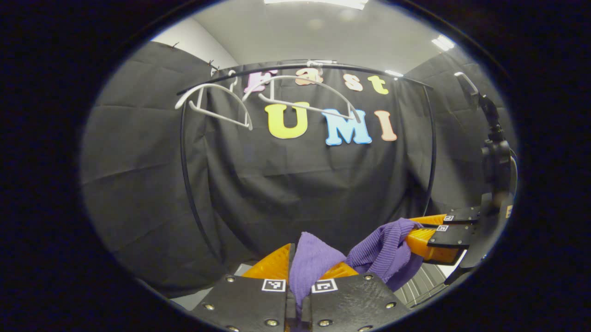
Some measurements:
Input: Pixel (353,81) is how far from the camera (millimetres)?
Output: Around 994 mm.
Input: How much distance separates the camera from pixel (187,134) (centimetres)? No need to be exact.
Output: Around 81 cm.
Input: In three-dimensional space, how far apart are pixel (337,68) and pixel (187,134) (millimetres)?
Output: Around 1014 mm.
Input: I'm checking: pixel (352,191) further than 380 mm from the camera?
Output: Yes.
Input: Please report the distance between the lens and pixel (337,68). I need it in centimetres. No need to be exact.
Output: Around 34 cm.
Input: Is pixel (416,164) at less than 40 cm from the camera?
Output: No.
